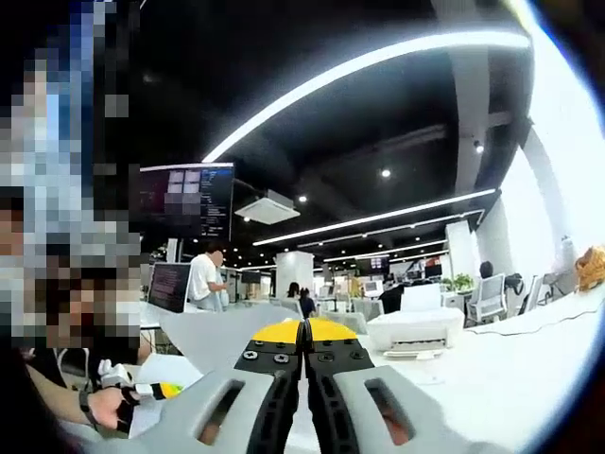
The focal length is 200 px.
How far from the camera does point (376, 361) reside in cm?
59.4

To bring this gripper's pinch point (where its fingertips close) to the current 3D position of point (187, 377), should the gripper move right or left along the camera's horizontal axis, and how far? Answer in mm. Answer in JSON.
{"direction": "left", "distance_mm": 348}

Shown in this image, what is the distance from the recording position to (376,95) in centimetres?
171.6

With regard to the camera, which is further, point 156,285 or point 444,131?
point 444,131

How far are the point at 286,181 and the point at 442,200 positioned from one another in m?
3.18

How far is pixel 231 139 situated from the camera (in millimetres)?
1898

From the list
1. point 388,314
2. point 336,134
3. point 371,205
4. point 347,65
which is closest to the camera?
point 388,314

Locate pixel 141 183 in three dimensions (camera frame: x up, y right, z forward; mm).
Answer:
(236, -808, 730)

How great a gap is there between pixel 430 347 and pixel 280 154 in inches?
110.42

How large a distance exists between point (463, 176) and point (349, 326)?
3.48 meters

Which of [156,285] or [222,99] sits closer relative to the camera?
[156,285]

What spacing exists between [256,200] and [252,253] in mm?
2479

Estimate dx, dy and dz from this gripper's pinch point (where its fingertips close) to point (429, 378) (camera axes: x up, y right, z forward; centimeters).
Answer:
(-36.7, 34.8, 23.0)

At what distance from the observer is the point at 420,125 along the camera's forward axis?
6.564 ft

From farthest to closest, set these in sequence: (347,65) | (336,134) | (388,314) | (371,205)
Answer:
(371,205)
(336,134)
(347,65)
(388,314)

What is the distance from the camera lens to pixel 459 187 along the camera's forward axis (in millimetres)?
3022

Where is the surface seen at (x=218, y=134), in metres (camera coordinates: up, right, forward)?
(1.285, -1.134, 2.289)

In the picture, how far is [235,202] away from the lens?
12.196 ft

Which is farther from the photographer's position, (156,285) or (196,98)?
(196,98)

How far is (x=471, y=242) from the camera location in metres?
3.97

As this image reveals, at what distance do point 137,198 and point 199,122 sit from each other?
187.4 cm

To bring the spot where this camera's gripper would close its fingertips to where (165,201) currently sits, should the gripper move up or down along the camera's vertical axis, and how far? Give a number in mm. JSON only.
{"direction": "up", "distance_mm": 187}

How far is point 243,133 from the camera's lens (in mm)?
1833

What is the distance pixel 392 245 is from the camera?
5622 millimetres

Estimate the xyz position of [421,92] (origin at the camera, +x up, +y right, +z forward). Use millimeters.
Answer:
(1542, 1317, 1526)

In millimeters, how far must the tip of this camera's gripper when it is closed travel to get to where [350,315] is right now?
1177

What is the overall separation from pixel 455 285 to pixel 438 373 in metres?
3.39
